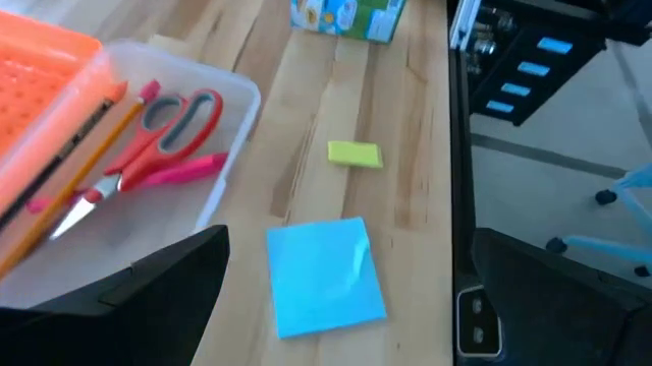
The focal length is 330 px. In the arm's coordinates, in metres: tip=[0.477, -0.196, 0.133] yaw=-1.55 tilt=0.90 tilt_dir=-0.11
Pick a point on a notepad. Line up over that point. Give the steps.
Notepad: pixel (325, 277)
Going straight down, the gripper lands at: (312, 316)
Gap right in the image: about 0.009 m
Gap up in the image: about 0.027 m
Image right, in the arm's axes = (cos(yaw), sin(yaw)) = (cos(-1.55), sin(-1.55)) = (0.021, -1.000)
Image up, in the arm's axes = (-sin(yaw), cos(yaw)) = (1.000, 0.021)
Move = gap right * image right + gap up * image up = 0.009 * (0.021, -1.000) + 0.027 * (1.000, 0.021) = (0.027, -0.008) m
New position = tip + move = (0.477, -0.196) + (0.027, -0.008) = (0.504, -0.204) m
Length of the move = sqrt(0.027^2 + (-0.008)^2) = 0.028 m
Already lined up (within 0.02 m)? 0.028 >= 0.02, so no
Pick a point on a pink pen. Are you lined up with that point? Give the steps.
Pink pen: pixel (179, 174)
Going straight down, the gripper lands at: (312, 316)
Gap right in the image: about -0.105 m
Gap up in the image: about 0.096 m
Image right, in the arm's axes = (cos(yaw), sin(yaw)) = (cos(-1.55), sin(-1.55)) = (0.021, -1.000)
Image up, in the arm's axes = (-sin(yaw), cos(yaw)) = (1.000, 0.021)
Move = gap right * image right + gap up * image up = -0.105 * (0.021, -1.000) + 0.096 * (1.000, 0.021) = (0.094, 0.107) m
New position = tip + move = (0.477, -0.196) + (0.094, 0.107) = (0.571, -0.089) m
Length of the move = sqrt(0.094^2 + 0.107^2) = 0.142 m
Lined up (within 0.02 m)? 0.142 >= 0.02, so no
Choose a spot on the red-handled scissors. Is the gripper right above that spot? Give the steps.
Red-handled scissors: pixel (153, 128)
Going straight down, the gripper lands at: (312, 316)
Gap right in the image: about -0.135 m
Gap up in the image: about 0.138 m
Image right, in the arm's axes = (cos(yaw), sin(yaw)) = (cos(-1.55), sin(-1.55)) = (0.021, -1.000)
Image up, in the arm's axes = (-sin(yaw), cos(yaw)) = (1.000, 0.021)
Move = gap right * image right + gap up * image up = -0.135 * (0.021, -1.000) + 0.138 * (1.000, 0.021) = (0.135, 0.138) m
New position = tip + move = (0.477, -0.196) + (0.135, 0.138) = (0.612, -0.058) m
Length of the move = sqrt(0.135^2 + 0.138^2) = 0.193 m
Lined up (within 0.02 m)? 0.193 >= 0.02, so no
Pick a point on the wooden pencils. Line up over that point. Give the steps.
Wooden pencils: pixel (92, 153)
Going straight down, the gripper lands at: (312, 316)
Gap right in the image: about -0.176 m
Gap up in the image: about 0.113 m
Image right, in the arm's axes = (cos(yaw), sin(yaw)) = (cos(-1.55), sin(-1.55)) = (0.021, -1.000)
Image up, in the arm's axes = (-sin(yaw), cos(yaw)) = (1.000, 0.021)
Move = gap right * image right + gap up * image up = -0.176 * (0.021, -1.000) + 0.113 * (1.000, 0.021) = (0.109, 0.178) m
New position = tip + move = (0.477, -0.196) + (0.109, 0.178) = (0.586, -0.018) m
Length of the move = sqrt(0.109^2 + 0.178^2) = 0.209 m
Already lined up (within 0.02 m)? 0.209 >= 0.02, so no
